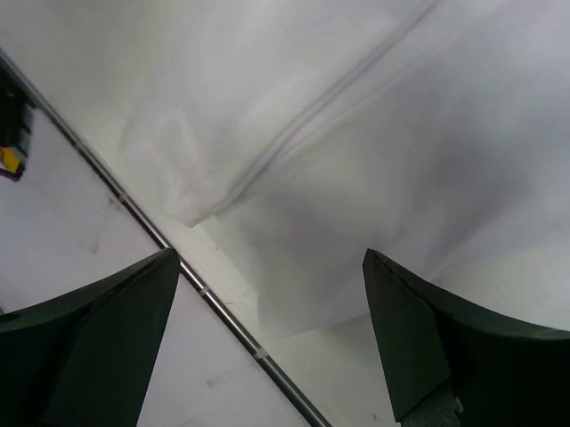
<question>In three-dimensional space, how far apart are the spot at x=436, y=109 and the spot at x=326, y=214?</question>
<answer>7.4 centimeters</answer>
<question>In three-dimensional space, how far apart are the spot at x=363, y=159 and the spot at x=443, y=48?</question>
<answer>5.5 centimeters</answer>
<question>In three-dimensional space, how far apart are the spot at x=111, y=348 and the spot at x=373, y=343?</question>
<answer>15.8 centimeters</answer>
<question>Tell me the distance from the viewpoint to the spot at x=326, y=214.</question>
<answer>18.8 centimeters or so.</answer>
